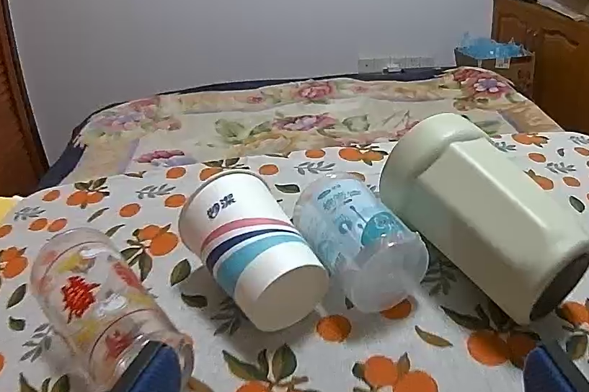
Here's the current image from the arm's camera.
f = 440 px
Question: I'm trying to figure out the layout here. Is the striped paper cup on the left or the right of the cream faceted tumbler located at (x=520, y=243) in the photo?
Answer: left

Question: Is a finger opening of 2.8 in wide enough for the striped paper cup?
Answer: yep

